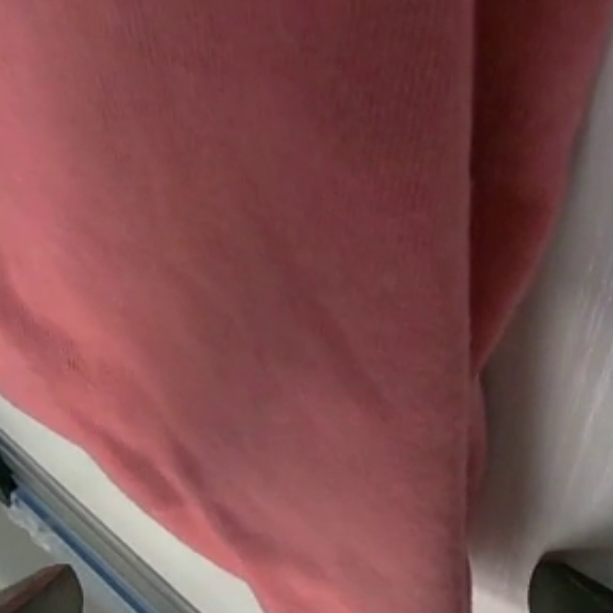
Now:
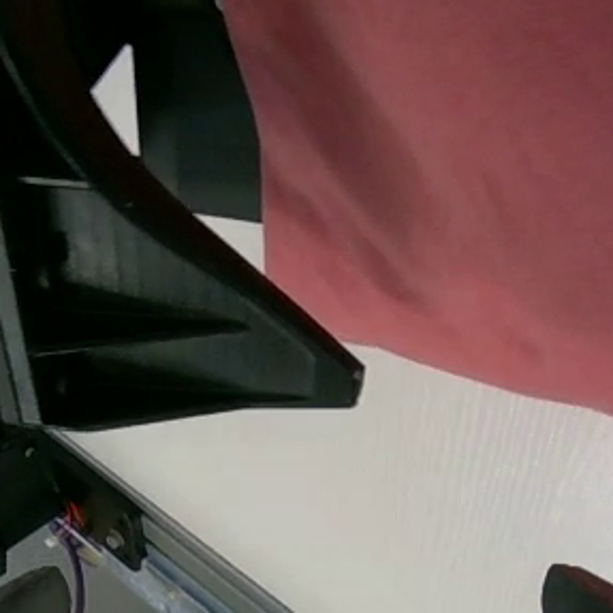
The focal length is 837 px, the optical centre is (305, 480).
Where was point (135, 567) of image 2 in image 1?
[6, 501]
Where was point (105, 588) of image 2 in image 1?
[10, 526]
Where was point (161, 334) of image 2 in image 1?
out of view
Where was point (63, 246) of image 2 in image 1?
out of view
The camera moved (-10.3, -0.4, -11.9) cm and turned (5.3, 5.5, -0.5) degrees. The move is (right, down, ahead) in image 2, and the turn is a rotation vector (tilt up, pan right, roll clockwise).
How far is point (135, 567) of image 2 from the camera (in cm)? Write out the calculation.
Match in image 1: (6, 501)
Lens distortion: small
Without the rotation = (6, 501) rotated by (-5.3, -5.5, 0.5) degrees = (-91, 578)
Shift in x = -91 − 135 = -226 px
Pixels from centre = -91 − 305 = -396 px
Depth = (focal length × move right − pixels from centre × move ahead) / shift = (837 × (-10.3) − (-396) × (-11.9)) / (-226) = (-8621.1 − 4712.4) / (-226) = -13333.5 / (-226) = 59.0 cm
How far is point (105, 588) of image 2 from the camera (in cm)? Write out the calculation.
Match in image 1: (10, 526)
Lens distortion: small
Without the rotation = (10, 526) rotated by (-5.3, -5.5, 0.5) degrees = (-88, 605)
Shift in x = -88 − 105 = -193 px
Pixels from centre = -88 − 305 = -393 px
Depth = (focal length × move right − pixels from centre × move ahead) / shift = (837 × (-10.3) − (-393) × (-11.9)) / (-193) = (-8621.1 − 4676.7) / (-193) = -13297.8 / (-193) = 68.9 cm
